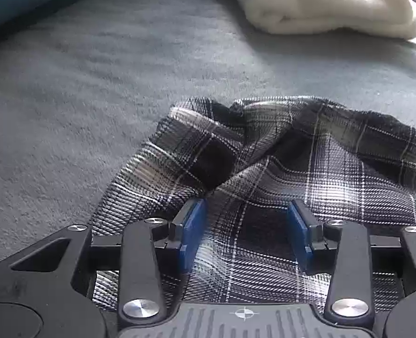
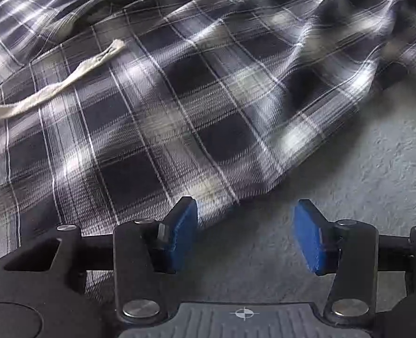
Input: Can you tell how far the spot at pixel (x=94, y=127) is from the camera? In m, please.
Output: 0.220 meters
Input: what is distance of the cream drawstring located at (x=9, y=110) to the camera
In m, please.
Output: 0.240 meters
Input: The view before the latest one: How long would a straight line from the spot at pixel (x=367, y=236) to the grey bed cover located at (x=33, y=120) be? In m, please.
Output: 0.190 meters
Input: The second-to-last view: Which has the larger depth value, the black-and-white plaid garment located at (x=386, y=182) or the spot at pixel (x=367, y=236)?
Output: the black-and-white plaid garment located at (x=386, y=182)
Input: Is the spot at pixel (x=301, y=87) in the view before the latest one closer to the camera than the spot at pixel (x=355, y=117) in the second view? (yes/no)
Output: no
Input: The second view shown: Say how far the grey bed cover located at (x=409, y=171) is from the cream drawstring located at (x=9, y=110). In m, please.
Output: 0.278 meters
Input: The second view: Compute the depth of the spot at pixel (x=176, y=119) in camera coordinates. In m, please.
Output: 0.216 meters
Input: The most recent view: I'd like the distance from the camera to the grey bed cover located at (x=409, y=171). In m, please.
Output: 0.174 meters
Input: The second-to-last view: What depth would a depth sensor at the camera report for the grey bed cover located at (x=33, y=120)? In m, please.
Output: 0.195 meters
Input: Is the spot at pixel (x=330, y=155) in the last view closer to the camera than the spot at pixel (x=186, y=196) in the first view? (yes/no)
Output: no
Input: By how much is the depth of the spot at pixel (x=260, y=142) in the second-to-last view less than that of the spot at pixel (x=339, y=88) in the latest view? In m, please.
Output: 0.033 meters
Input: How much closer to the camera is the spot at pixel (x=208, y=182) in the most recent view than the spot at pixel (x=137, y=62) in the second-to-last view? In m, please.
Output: 0.061 meters
